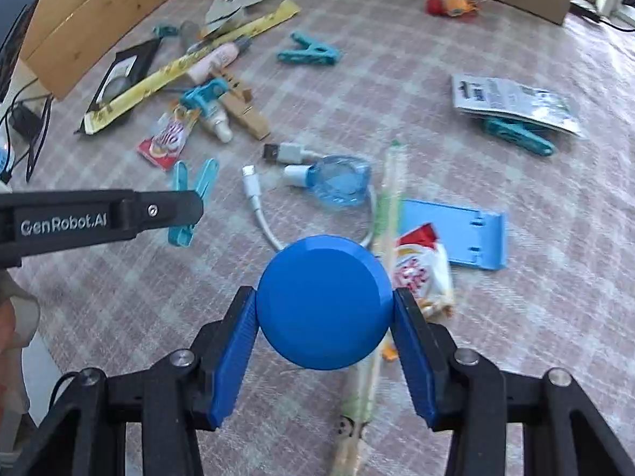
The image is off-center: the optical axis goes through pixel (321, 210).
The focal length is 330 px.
Please provide the camera-relative position of the round blue disc as an (x, y, z) triple in centimeters, using the convention x right, y down, z forward.
[0.0, 2.9, 10.9]
Estimate where the small blue bottle is relative to the camera in 3D, returning x, y, z in centimeters with axes x right, y down, z forward.
[1.0, -1.7, 20.3]
